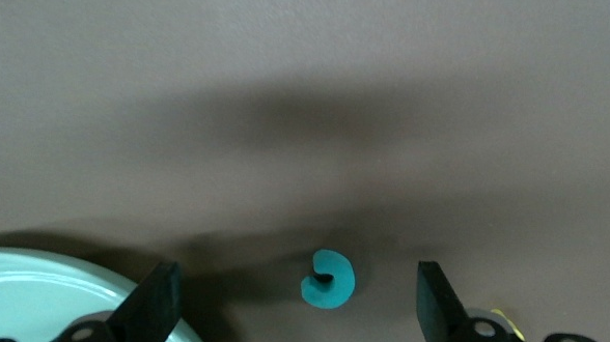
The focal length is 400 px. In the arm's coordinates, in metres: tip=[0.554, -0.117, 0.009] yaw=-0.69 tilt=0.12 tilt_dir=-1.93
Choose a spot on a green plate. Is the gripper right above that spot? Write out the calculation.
Green plate: pixel (42, 290)
Going straight down, the gripper lands at: (300, 247)
Offset right in the image: about -0.112 m
Offset up in the image: about -0.011 m
Image right, in the arm's axes = (cos(yaw), sin(yaw)) = (cos(-0.69), sin(-0.69)) = (0.771, -0.637)
Image up, in the arm's axes = (-sin(yaw), cos(yaw)) = (0.637, 0.771)
Move = offset right * image right + offset up * image up = -0.112 * (0.771, -0.637) + (-0.011) * (0.637, 0.771) = (-0.093, 0.063) m
New position = tip + move = (0.554, -0.117) + (-0.093, 0.063) = (0.461, -0.054) m
Distance to move = sqrt((-0.093)^2 + 0.063^2) = 0.112 m
Lined up (within 0.02 m)? 0.112 >= 0.02, so no
